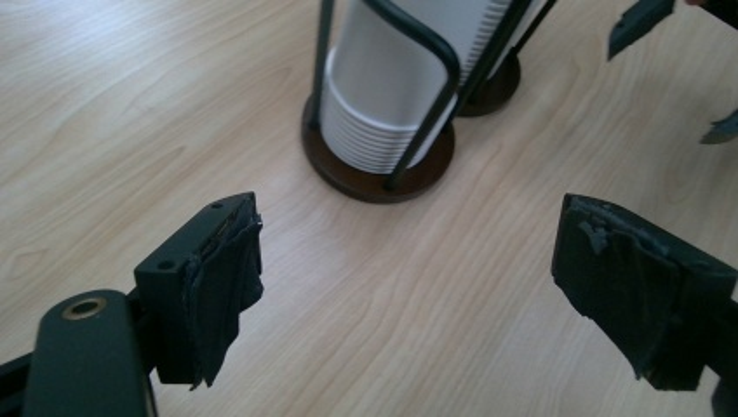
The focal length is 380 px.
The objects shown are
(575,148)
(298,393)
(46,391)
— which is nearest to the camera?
(46,391)

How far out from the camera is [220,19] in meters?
0.291

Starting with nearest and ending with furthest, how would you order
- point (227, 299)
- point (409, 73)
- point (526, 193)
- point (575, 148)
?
point (227, 299)
point (409, 73)
point (526, 193)
point (575, 148)

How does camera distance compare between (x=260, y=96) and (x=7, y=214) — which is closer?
(x=7, y=214)

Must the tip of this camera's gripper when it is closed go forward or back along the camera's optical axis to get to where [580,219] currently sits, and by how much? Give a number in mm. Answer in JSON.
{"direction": "back", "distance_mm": 31}

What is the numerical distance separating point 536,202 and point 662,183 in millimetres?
119

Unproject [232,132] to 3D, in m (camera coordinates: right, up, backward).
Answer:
(-0.092, 0.051, -0.253)

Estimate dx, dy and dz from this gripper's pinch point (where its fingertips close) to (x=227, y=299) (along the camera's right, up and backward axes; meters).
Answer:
(-0.040, -0.012, 0.034)

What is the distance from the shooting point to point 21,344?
18.4 centimetres

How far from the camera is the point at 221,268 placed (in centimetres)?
7.8

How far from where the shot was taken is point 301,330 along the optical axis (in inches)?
8.21

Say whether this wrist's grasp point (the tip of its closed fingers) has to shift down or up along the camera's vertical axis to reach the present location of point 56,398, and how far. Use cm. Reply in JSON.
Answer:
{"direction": "down", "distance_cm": 1.6}

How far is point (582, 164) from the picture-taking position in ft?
0.962

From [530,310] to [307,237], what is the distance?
146mm

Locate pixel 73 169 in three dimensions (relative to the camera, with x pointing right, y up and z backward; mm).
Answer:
(-176, 24, -224)

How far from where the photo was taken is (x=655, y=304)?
6.7 centimetres

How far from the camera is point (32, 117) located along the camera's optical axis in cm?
23.3

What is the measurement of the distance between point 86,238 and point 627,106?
417 mm

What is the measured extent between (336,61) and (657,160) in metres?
0.281

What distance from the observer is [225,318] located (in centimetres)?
7.9

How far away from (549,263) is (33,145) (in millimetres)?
332

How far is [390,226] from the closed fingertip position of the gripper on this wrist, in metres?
0.130

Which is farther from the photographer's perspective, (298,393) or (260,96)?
(260,96)

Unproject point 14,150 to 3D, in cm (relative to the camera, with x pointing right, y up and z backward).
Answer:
(-21.0, 3.5, -22.3)

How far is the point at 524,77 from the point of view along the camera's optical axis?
0.322 metres

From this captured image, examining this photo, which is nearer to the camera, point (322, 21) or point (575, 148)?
point (322, 21)

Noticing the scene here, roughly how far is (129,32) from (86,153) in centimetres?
10.4
